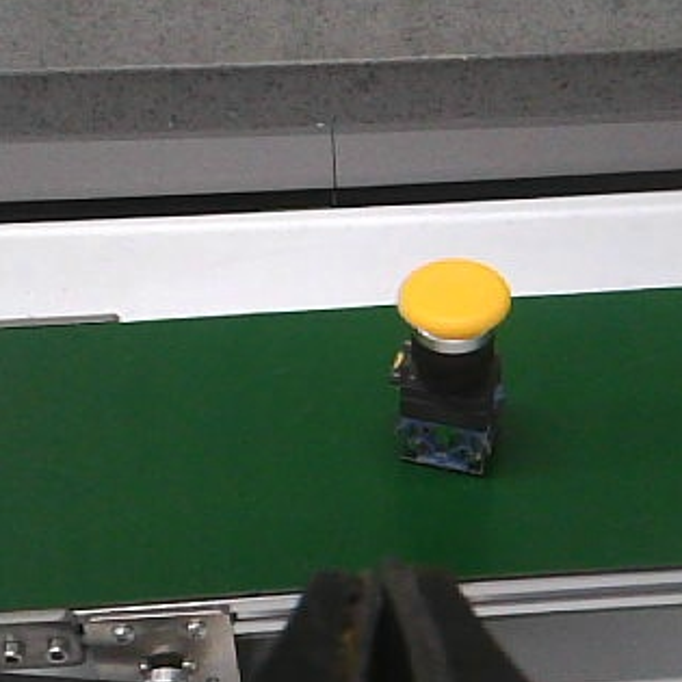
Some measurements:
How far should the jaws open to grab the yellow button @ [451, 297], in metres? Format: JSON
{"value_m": 0.037}

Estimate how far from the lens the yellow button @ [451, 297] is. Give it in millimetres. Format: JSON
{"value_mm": 352}

